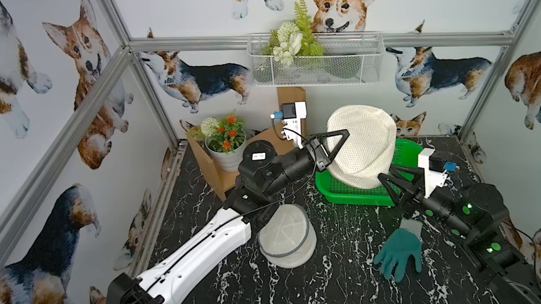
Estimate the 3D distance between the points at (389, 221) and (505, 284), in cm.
50.4
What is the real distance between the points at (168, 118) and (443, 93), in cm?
104.4
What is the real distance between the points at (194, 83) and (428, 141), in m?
0.926
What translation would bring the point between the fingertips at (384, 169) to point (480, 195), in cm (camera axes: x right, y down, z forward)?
12.6, 4.3, -14.4
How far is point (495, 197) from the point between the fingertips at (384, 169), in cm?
21.4
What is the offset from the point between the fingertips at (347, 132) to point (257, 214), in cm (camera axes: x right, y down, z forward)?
-17.0, 15.5, -8.7
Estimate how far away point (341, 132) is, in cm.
61.8
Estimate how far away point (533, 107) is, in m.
0.914
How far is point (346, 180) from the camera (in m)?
0.716
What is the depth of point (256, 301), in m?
0.844
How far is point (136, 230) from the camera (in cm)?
99.5
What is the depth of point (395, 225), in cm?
99.4
